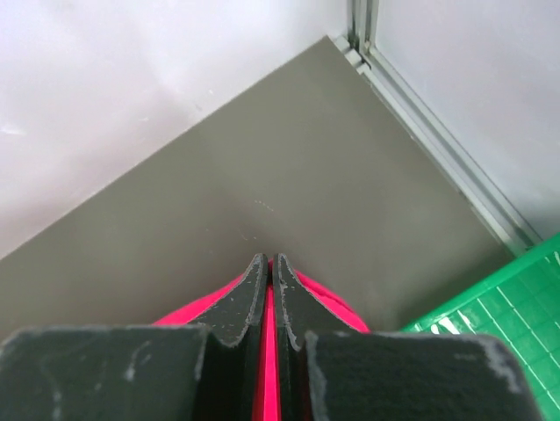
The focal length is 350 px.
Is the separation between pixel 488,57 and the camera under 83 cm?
Yes.
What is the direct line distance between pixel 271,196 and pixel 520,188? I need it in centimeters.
About 30.6 cm.
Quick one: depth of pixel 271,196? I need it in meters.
About 0.460 m.
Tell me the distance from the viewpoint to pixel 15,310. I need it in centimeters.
About 50.0 cm.
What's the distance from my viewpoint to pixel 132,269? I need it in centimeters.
About 47.6 cm.
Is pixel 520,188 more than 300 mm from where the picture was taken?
Yes.
